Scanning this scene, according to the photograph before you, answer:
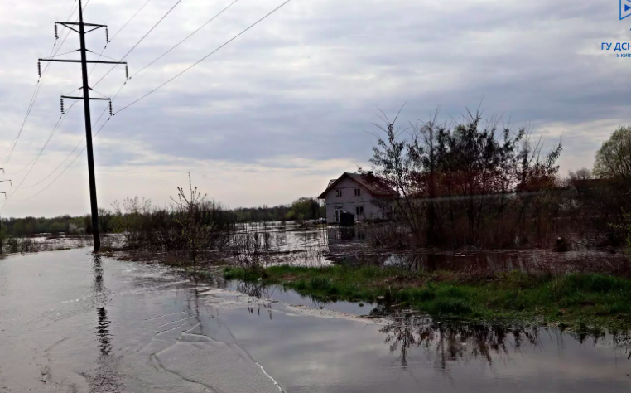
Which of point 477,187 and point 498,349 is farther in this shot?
point 477,187

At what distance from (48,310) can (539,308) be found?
10.9 m

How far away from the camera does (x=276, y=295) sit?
13526 mm

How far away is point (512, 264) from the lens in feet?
51.8

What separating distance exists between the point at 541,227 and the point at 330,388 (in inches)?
720

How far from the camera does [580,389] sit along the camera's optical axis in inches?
229

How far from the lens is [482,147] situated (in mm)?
24326

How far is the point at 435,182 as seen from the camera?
24091 millimetres

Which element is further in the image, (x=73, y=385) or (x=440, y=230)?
(x=440, y=230)

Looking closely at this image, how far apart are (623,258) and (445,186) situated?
425 inches

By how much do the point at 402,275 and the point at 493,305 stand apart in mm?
3768

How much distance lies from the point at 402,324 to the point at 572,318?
2.80m

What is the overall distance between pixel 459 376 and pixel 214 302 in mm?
7739

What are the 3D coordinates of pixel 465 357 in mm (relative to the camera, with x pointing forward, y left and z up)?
(7132, -2030, -2175)

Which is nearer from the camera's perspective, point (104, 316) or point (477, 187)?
point (104, 316)

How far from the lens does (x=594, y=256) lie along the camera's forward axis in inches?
608

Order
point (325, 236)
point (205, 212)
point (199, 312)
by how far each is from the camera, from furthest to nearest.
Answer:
point (325, 236)
point (205, 212)
point (199, 312)

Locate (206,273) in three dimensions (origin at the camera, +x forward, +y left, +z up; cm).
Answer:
(1900, 387, -273)

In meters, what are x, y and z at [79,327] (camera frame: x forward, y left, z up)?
(10.66, 4.70, -2.59)

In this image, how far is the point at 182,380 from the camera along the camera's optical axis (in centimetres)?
692

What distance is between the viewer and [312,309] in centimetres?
1139

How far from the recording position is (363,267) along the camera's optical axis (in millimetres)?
15904

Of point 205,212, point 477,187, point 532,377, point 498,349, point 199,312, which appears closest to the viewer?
point 532,377
